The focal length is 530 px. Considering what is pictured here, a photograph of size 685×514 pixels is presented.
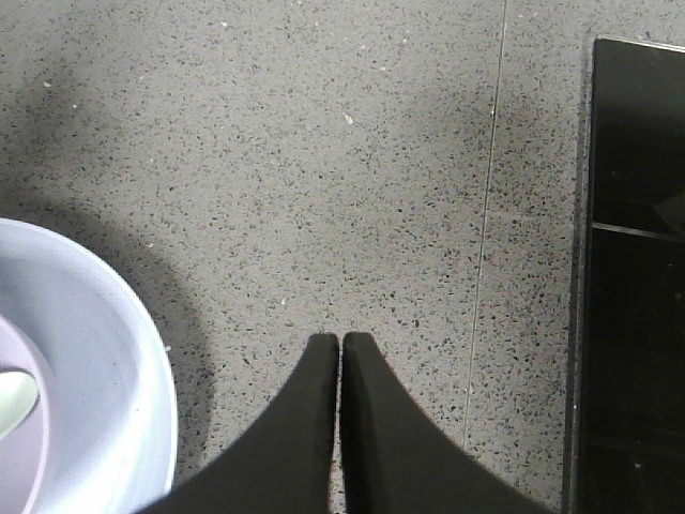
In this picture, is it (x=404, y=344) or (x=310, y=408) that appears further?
(x=404, y=344)

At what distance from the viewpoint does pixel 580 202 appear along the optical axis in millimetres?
327

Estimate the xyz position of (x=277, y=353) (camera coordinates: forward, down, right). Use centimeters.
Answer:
(29.2, 6.3, -3.6)

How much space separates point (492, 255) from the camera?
31.5cm

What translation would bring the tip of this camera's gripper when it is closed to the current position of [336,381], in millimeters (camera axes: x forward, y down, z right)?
(-24, -4, -1)

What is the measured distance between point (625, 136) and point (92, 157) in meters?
0.330

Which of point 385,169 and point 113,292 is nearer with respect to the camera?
point 113,292

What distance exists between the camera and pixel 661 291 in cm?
30.7

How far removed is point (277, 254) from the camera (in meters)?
0.309

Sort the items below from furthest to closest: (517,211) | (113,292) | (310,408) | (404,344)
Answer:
(517,211) → (404,344) → (113,292) → (310,408)

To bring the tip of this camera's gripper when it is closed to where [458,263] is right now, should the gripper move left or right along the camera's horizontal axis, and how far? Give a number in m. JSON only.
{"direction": "right", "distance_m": 0.068}

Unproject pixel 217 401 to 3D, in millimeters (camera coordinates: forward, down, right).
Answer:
(284, 86, -67)

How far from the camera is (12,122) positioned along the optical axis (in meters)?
0.326

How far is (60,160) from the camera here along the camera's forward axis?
1.049ft

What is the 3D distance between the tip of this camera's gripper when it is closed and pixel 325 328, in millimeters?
179

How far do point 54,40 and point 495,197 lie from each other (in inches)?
11.78

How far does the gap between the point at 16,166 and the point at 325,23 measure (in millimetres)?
213

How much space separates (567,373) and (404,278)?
0.341 feet

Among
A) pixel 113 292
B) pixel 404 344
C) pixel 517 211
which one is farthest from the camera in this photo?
pixel 517 211

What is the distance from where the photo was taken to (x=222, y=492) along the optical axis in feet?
0.200

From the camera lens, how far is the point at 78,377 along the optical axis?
278 mm

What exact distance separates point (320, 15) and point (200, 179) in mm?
140

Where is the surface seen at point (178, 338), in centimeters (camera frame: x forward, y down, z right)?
(29.2, 5.4, -9.1)

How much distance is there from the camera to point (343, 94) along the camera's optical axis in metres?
0.341

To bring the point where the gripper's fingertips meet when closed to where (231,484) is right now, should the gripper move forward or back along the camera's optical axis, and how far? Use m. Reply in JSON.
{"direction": "back", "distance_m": 0.057}

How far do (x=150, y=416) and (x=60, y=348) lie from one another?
0.062 metres

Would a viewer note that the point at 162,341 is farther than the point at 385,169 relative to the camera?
No
